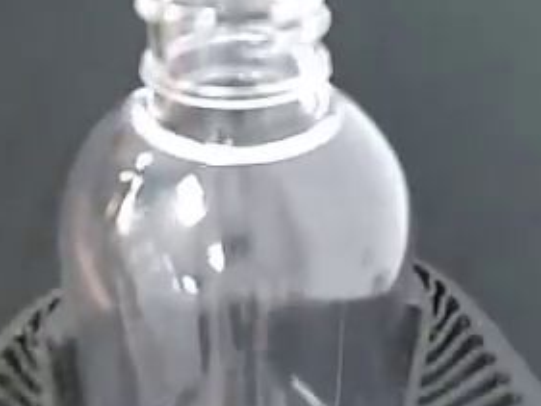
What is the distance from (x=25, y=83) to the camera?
228 mm

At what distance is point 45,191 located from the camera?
0.215 m

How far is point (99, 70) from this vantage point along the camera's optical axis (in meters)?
0.235

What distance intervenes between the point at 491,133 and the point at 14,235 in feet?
0.466

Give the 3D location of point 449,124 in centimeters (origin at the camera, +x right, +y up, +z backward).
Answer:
(5.4, 2.4, -26.0)

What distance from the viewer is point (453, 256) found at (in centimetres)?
23.9

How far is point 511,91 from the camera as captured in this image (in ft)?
0.898

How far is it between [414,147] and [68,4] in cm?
10.6

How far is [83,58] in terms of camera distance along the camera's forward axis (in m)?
0.236

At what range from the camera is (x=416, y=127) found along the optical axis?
0.257 m

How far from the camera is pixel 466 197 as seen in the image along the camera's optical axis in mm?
249

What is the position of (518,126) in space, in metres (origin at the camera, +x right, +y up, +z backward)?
(0.077, 0.024, -0.268)

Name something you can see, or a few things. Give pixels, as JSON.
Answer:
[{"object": "open-necked bottle", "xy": [237, 179]}]
